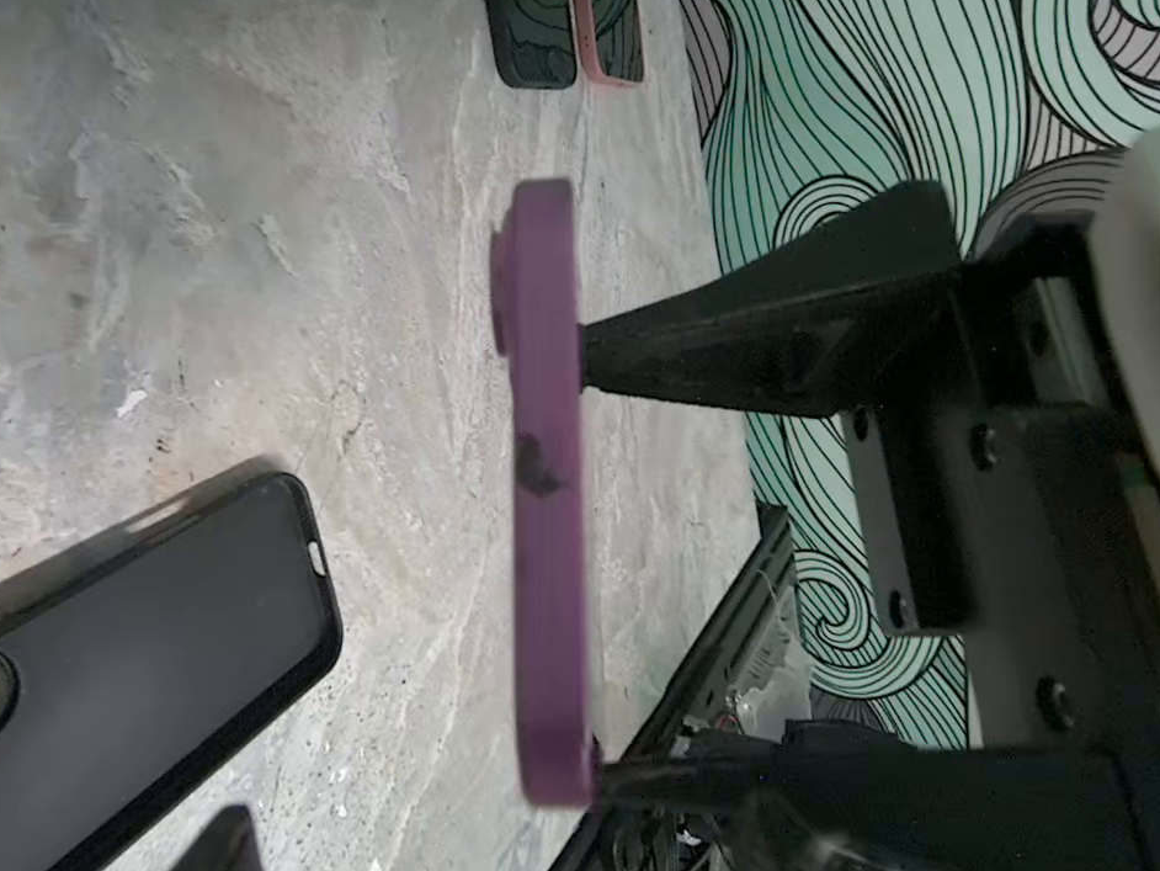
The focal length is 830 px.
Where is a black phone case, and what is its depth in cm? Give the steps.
Location: (173, 651)
Edges: (34, 605), (157, 819)
Apparent size = sqrt((157 - 34)**2 + (819 - 605)**2) = 247 px
True size ~ 7.4 cm
Distance from the camera = focal length * true size / apparent size = 830 * 7.4 / 247 = 24.9 cm
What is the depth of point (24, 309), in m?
0.235
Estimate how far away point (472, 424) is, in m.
0.402
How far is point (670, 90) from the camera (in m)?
0.634
